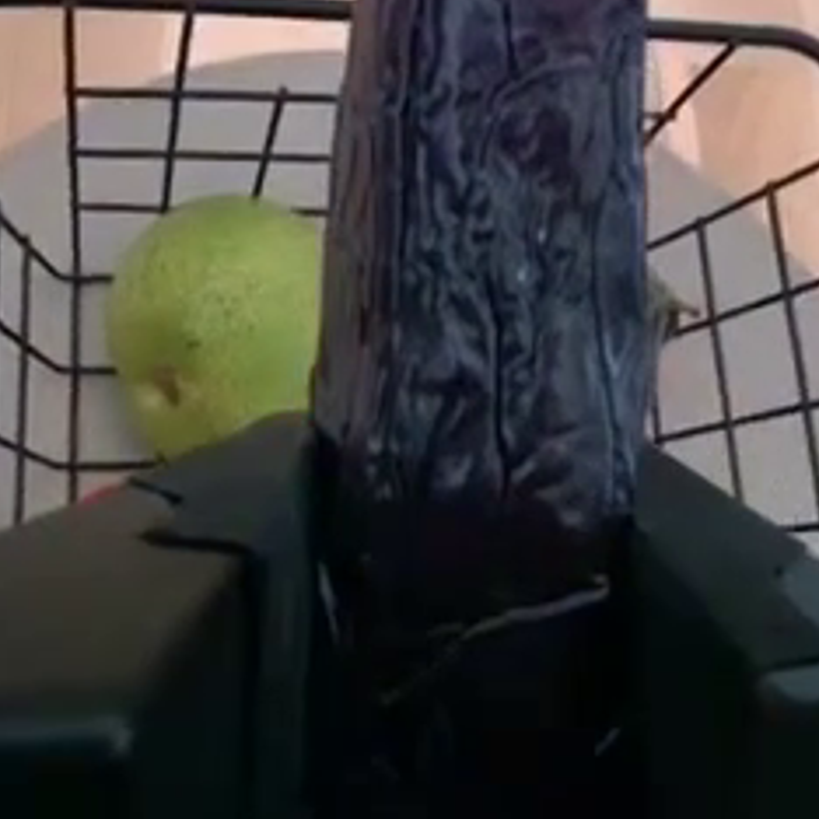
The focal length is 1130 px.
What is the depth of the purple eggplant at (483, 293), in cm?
9.1
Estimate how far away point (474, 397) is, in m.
0.08
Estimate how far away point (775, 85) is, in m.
0.41
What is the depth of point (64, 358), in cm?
34.1
